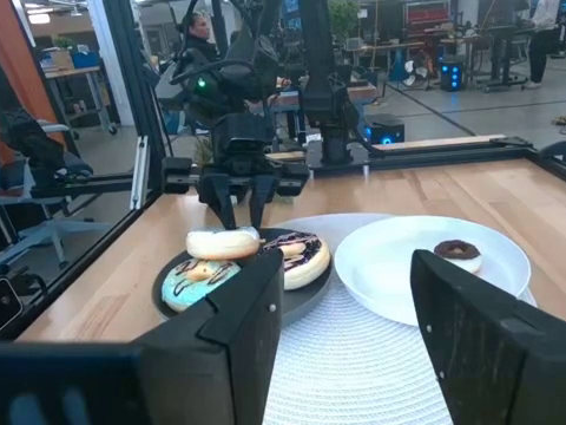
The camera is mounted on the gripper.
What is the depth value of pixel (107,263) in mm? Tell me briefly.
Close to 524 mm.
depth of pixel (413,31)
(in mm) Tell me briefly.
Looks like 4136 mm.
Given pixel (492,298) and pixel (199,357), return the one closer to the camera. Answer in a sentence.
Pixel (199,357) is nearer.
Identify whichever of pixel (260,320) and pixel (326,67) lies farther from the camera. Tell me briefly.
Pixel (326,67).
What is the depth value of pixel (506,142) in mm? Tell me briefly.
Roughly 740 mm.
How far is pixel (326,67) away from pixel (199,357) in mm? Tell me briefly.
Close to 660 mm.
